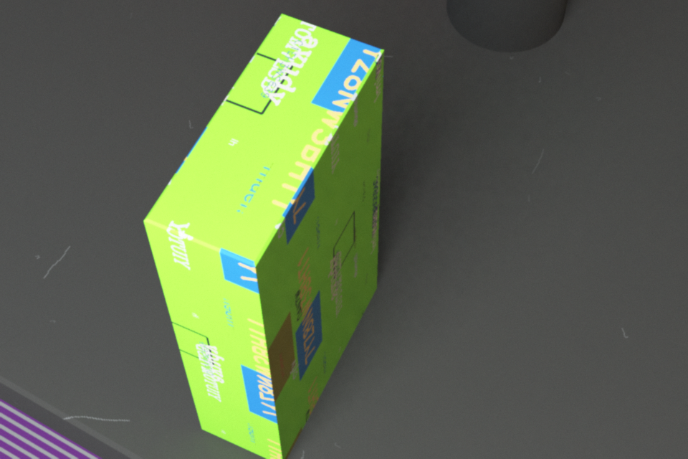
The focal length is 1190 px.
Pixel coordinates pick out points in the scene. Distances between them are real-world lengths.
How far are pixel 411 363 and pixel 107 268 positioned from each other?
0.140 metres

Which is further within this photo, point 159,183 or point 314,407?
point 159,183

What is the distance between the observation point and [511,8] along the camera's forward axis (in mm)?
563

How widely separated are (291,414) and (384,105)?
180 mm

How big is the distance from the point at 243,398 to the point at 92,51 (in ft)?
0.770

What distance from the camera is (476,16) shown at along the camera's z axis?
576 millimetres

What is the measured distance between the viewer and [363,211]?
1.451 ft

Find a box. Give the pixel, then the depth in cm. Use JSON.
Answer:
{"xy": [275, 234], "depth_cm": 34.9}

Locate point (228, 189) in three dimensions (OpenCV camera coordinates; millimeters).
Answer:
(-35, -12, 356)

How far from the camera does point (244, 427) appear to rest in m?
0.460

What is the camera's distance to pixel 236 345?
1.301 ft

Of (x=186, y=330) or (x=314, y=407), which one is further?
(x=314, y=407)

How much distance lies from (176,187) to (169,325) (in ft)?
0.541

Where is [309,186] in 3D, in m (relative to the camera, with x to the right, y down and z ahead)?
(-0.011, -0.013, 0.364)

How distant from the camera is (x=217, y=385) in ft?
1.429

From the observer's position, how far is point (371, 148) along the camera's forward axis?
418mm

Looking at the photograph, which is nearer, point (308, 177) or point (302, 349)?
point (308, 177)

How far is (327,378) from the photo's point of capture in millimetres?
492
